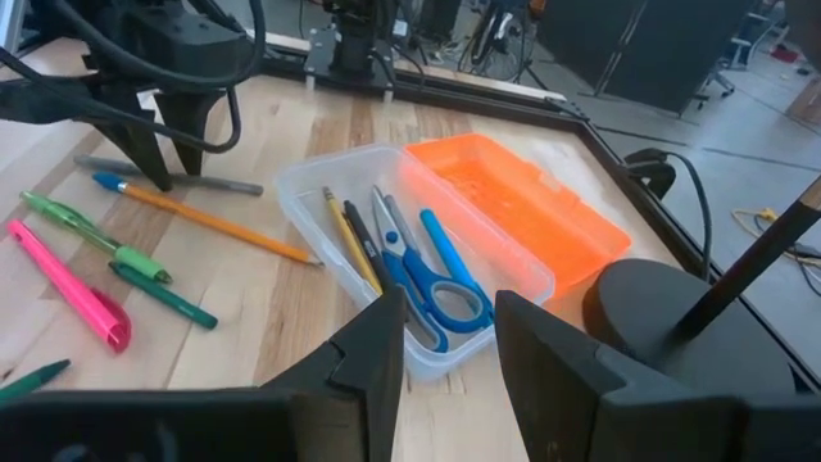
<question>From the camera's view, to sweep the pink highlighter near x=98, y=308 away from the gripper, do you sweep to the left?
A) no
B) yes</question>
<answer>B</answer>
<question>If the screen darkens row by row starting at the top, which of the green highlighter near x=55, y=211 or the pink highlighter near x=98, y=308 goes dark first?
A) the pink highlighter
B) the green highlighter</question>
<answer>B</answer>
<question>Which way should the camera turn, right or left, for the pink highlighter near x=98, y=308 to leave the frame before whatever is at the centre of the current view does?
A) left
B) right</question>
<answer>B</answer>
